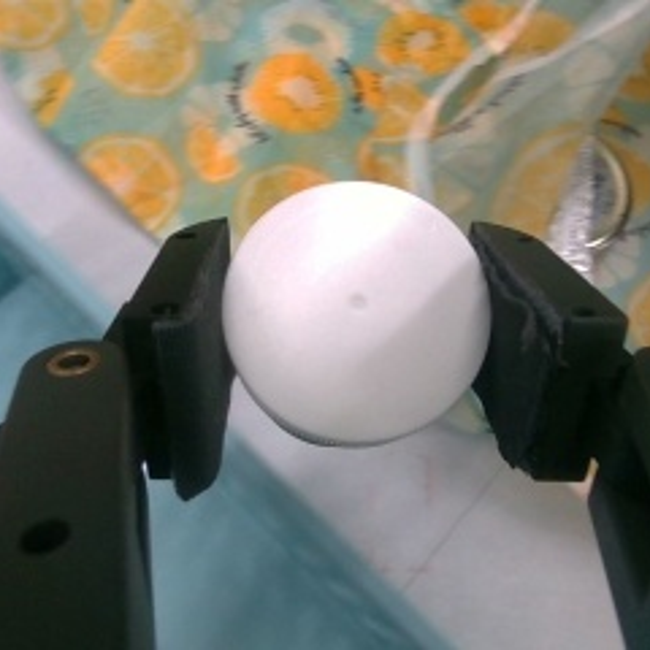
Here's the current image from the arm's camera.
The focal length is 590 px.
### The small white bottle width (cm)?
3.7

